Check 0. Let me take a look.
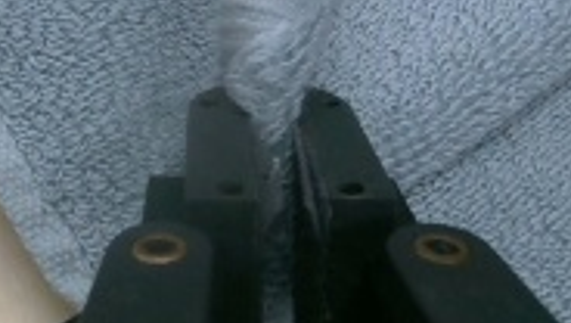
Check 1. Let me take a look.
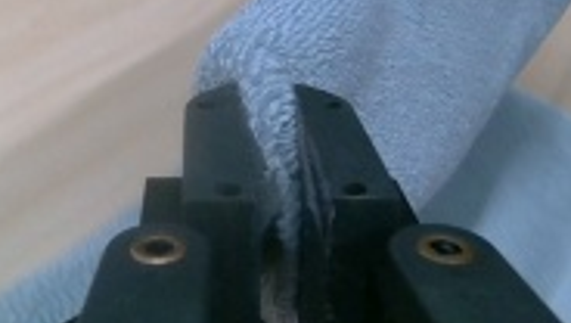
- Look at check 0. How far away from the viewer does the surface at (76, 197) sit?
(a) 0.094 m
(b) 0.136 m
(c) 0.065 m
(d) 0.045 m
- (a)
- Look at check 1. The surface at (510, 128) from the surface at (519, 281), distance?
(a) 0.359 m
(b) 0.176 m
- (a)
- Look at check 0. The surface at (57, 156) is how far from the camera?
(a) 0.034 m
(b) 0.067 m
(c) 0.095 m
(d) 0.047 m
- (c)
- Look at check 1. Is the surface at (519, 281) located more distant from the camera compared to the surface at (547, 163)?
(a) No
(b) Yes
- (a)
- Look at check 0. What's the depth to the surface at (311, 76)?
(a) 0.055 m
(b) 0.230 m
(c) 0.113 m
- (c)
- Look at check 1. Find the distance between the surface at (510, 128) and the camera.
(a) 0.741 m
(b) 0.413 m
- (b)
